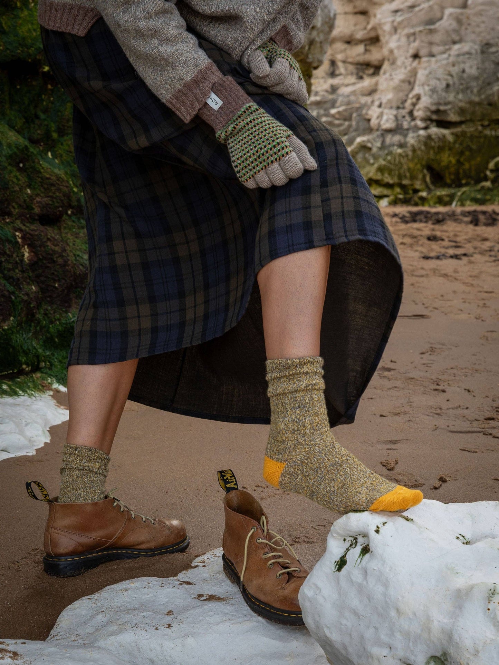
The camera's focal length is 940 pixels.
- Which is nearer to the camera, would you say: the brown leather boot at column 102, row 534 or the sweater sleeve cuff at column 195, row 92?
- the sweater sleeve cuff
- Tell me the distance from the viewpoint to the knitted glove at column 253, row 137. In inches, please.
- 56.2 inches
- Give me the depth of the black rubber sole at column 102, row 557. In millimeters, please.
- 1712 millimeters
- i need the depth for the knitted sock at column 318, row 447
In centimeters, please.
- 138.4 centimeters
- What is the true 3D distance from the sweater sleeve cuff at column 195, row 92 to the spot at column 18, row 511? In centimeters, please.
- 92.9 centimeters
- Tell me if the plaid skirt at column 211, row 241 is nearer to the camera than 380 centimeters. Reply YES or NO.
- YES
